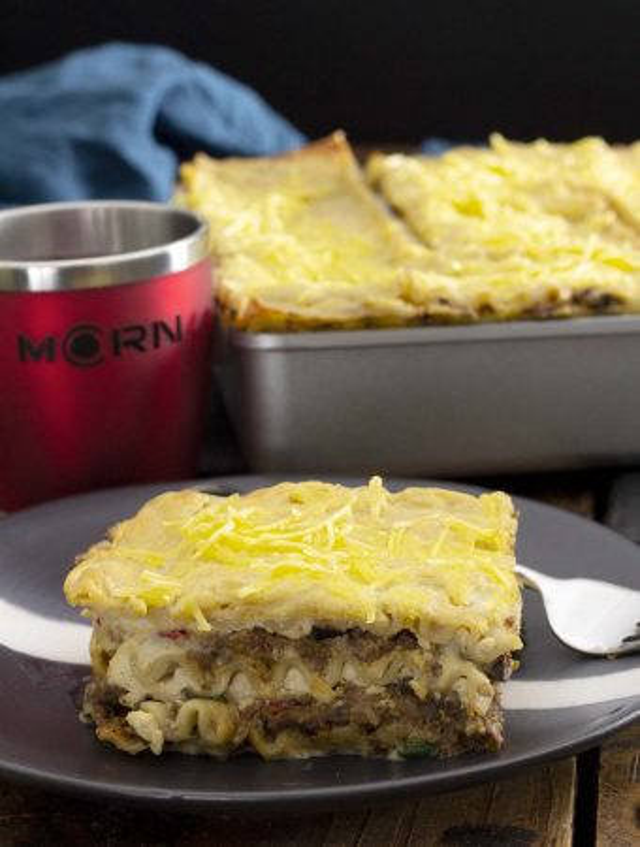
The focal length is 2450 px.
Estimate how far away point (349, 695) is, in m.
0.677
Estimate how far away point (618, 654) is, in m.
0.710
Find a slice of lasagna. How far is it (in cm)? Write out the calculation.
Location: (302, 622)
Edge pixels: (95, 633), (520, 610)
Apparent size = √((520 − 95)² + (633 − 610)²) = 426 px
Physical size ≈ 11.8 cm
Distance from the camera = focal length × physical size / apparent size = 2450 × 11.8 / 426 = 67.9 cm
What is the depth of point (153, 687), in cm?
68.2
